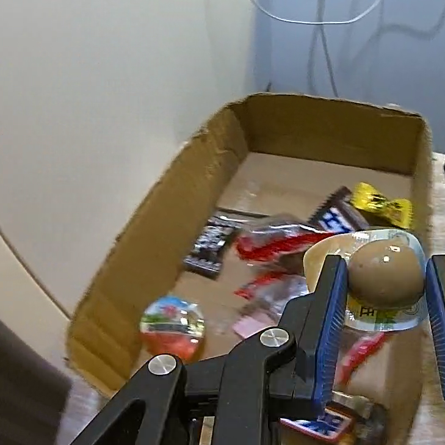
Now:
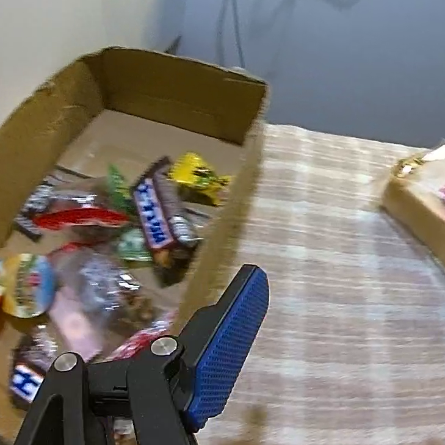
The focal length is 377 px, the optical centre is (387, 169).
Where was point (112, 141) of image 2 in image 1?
[269, 181]
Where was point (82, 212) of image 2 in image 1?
[291, 241]
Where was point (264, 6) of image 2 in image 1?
[351, 46]
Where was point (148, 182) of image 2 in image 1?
[334, 211]
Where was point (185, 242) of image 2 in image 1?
hidden
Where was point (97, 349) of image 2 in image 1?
hidden
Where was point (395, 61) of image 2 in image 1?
out of view
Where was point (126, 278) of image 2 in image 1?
hidden
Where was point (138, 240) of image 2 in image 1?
hidden
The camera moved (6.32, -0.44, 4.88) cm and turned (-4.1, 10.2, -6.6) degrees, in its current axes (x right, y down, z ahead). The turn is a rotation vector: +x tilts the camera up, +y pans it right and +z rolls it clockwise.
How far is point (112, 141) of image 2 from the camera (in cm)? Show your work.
In image 1: (269, 181)
Lens distortion: too large to triangulate
Depth ~ 23.4 cm
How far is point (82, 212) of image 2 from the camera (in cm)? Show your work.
In image 1: (291, 241)
Lens distortion: too large to triangulate
Depth ~ 14.2 cm
